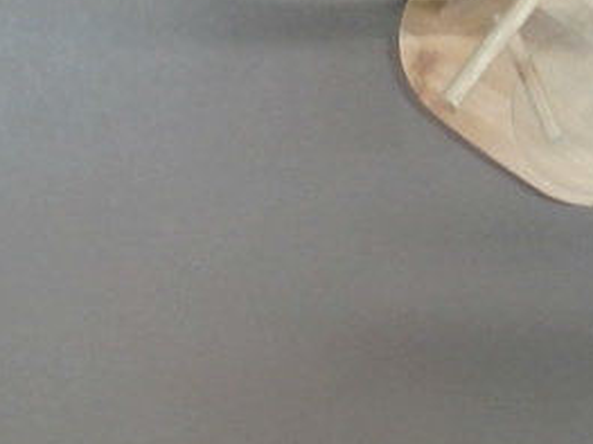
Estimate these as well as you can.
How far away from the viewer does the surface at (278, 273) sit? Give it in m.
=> About 0.624 metres.
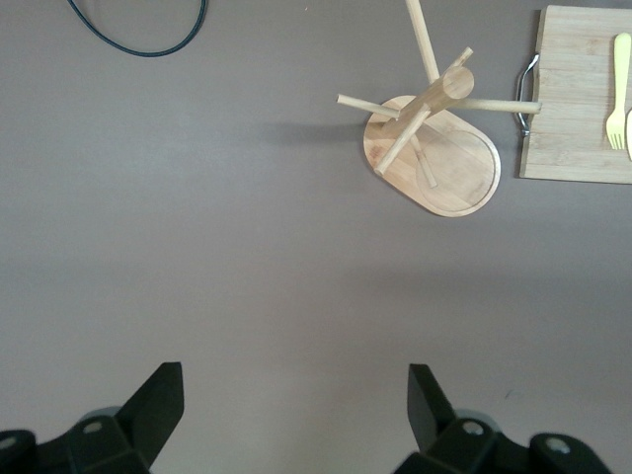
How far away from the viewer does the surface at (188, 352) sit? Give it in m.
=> About 0.623 metres.
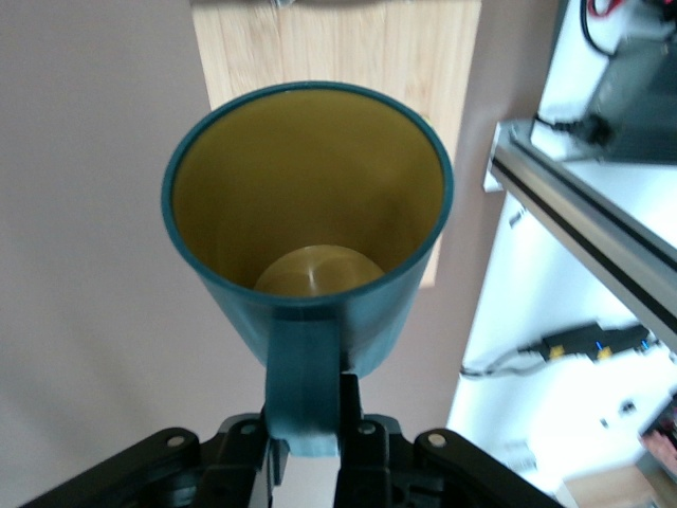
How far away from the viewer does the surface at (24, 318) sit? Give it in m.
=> About 0.466 metres.
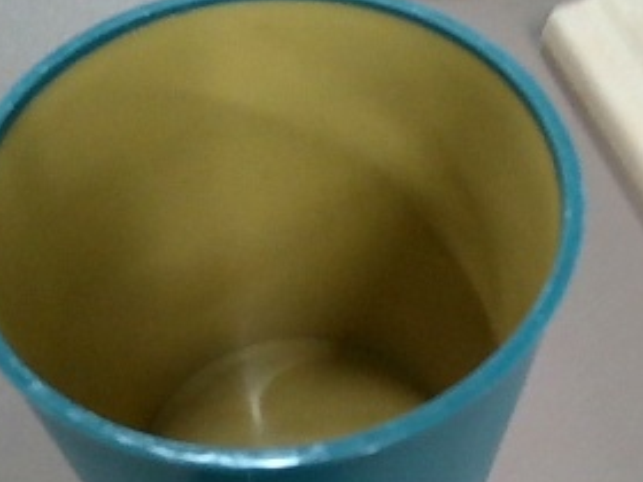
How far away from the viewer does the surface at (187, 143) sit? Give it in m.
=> About 0.156 metres.
